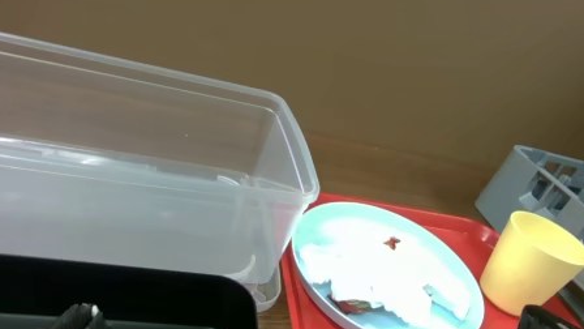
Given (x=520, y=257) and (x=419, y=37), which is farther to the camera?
(x=419, y=37)

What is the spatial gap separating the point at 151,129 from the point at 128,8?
7.83 inches

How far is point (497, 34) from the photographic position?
0.637 metres

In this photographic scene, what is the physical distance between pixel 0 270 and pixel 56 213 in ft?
0.147

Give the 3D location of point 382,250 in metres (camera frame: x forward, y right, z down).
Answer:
(0.428, 0.093, 0.088)

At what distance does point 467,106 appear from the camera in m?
0.693

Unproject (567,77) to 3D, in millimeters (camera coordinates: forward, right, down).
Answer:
(700, 472, -148)

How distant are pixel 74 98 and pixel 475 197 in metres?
0.538

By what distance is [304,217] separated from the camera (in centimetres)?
40.7

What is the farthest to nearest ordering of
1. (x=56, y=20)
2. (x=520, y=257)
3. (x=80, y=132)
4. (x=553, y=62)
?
(x=553, y=62)
(x=56, y=20)
(x=80, y=132)
(x=520, y=257)

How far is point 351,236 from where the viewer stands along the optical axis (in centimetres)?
43.4

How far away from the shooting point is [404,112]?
67.7 cm

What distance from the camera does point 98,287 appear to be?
0.892 ft

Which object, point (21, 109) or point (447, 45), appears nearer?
point (21, 109)

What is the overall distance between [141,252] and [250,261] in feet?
0.259

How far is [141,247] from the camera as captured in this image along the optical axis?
291 millimetres

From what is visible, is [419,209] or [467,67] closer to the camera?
[419,209]

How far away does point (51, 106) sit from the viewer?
40.0 centimetres

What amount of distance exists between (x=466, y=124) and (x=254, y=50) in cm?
38.0

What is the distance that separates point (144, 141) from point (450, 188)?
0.437 m

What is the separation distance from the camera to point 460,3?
60.2 cm

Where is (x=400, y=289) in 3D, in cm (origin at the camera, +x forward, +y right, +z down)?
(36.3, 9.6, 10.9)

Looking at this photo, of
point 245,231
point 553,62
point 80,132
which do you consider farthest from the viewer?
point 553,62
